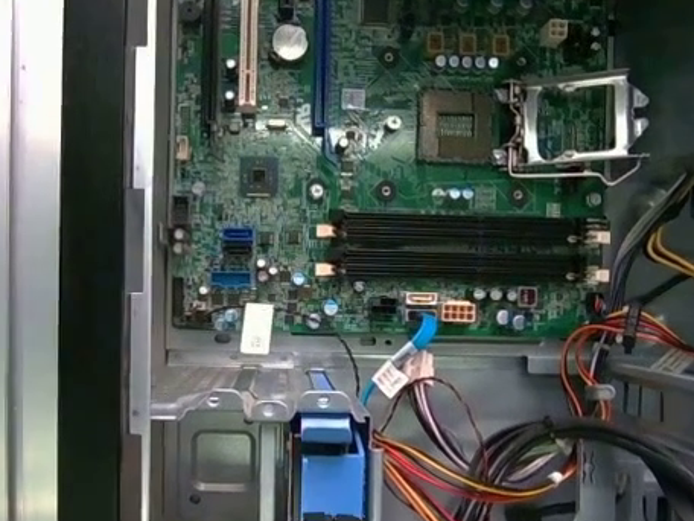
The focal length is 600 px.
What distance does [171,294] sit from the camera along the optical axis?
0.33 meters

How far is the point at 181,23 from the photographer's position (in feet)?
1.12

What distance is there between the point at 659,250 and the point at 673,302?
0.204 feet

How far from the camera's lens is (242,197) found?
1.117 ft

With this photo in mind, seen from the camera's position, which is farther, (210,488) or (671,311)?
(671,311)

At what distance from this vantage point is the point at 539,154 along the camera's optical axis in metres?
0.36

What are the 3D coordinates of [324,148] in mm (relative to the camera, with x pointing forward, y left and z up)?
(346, 13, 63)

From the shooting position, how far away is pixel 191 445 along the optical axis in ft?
1.13

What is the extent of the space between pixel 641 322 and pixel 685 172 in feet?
0.30

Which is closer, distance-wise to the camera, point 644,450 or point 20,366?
point 644,450

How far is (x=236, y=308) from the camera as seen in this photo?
334 mm

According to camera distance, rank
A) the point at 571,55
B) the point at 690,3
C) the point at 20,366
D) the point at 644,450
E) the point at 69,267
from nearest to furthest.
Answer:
1. the point at 69,267
2. the point at 644,450
3. the point at 690,3
4. the point at 20,366
5. the point at 571,55

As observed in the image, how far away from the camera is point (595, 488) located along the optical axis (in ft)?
1.01

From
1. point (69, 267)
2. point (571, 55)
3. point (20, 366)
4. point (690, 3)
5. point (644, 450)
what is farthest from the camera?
point (571, 55)

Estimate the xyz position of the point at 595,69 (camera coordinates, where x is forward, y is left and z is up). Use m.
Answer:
(0.363, -0.140, 0.108)

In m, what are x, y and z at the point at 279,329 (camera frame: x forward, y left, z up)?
(0.339, 0.039, -0.040)

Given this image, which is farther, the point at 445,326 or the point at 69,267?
the point at 445,326

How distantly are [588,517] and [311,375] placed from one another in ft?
0.53

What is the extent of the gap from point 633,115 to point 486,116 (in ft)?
0.25

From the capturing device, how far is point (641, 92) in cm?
34.6

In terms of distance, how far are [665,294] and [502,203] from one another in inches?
4.55

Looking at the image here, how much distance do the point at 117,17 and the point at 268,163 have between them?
0.536ft

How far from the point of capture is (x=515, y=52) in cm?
36.2
